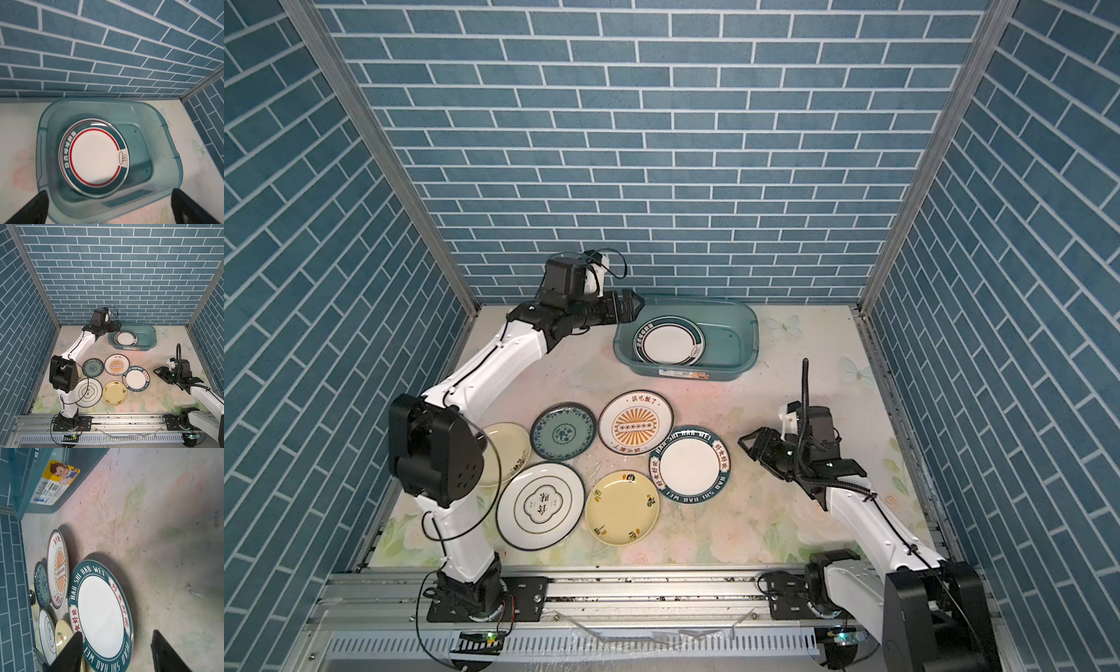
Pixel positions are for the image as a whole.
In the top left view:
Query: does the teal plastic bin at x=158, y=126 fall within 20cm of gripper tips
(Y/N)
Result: N
